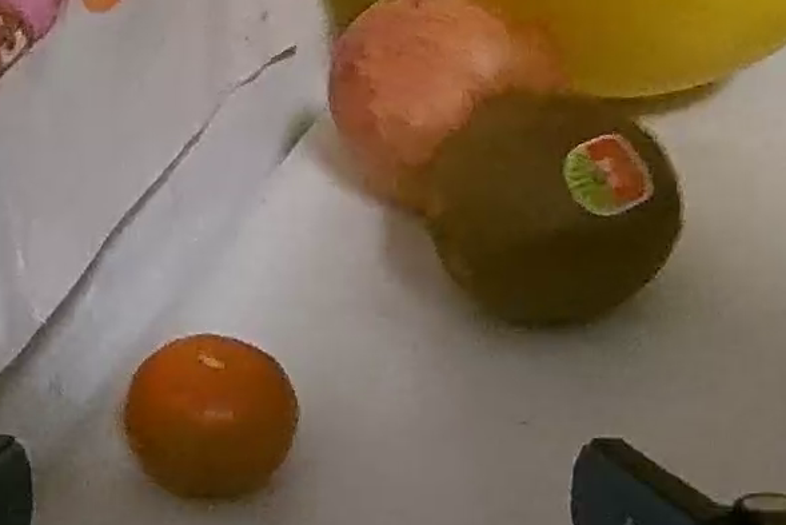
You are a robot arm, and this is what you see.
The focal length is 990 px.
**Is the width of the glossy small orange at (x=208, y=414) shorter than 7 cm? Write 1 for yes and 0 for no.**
1

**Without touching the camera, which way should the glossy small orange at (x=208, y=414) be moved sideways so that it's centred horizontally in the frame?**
Right.

